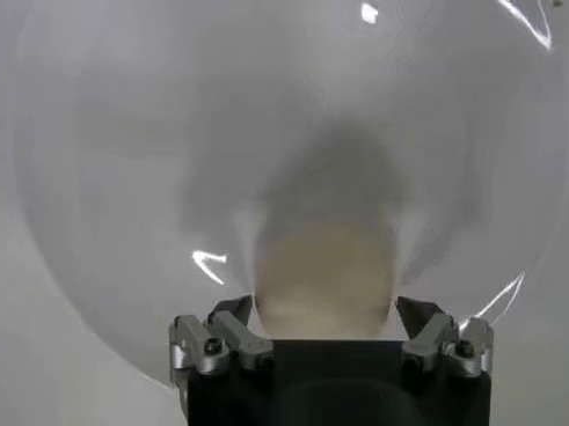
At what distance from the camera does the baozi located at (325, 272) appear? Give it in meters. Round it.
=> 0.23 meters
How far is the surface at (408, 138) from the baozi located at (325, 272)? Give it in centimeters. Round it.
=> 10 centimeters
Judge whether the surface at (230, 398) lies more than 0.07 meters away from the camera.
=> yes
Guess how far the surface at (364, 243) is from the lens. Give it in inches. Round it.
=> 9 inches
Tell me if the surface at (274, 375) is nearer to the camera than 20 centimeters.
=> yes
